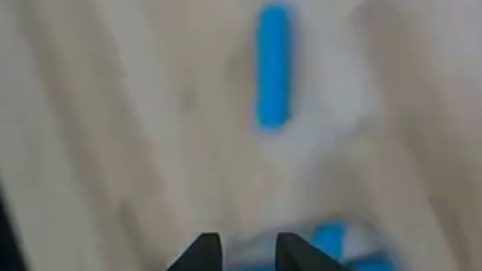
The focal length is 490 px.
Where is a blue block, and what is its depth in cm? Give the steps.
Pixel: (275, 32)
Edges: (274, 0), (274, 128)
Apparent size = 128 - 0 = 128 px
Actual size ≈ 8.1 cm
Distance from the camera = focal length · actual size / apparent size = 490 · 8.1 / 128 = 31.0 cm
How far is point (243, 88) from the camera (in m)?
0.331
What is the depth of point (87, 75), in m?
0.371
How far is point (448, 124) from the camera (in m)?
0.291
